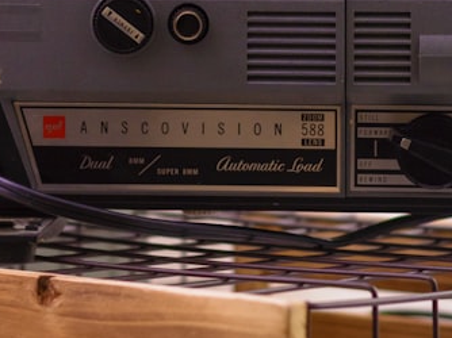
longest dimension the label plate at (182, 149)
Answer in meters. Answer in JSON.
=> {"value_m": 0.125}
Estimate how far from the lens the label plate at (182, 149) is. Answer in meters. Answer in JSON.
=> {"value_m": 0.802}
